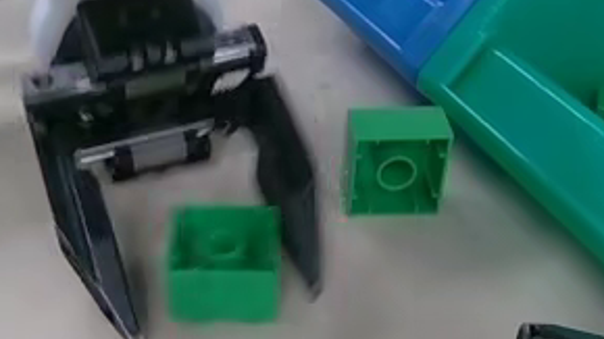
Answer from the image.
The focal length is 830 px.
[INFO] the small green studded block located at column 396, row 154 depth from viewpoint (inches): 10.7
[INFO] the small green studded block located at column 396, row 154 width (real) (inches): 1.3
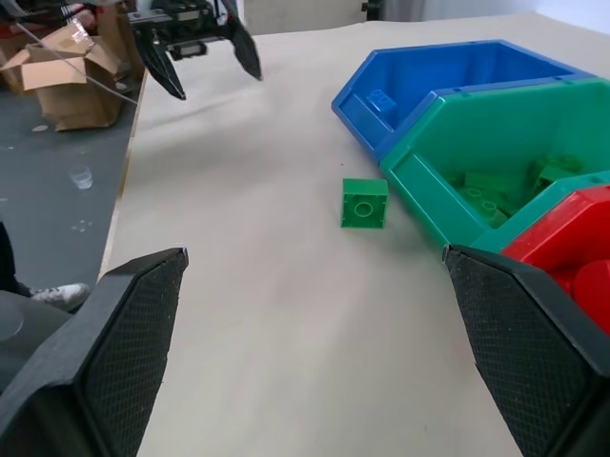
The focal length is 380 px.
[INFO] the small green studded block located at column 365, row 195 depth from viewpoint (inches): 10.5
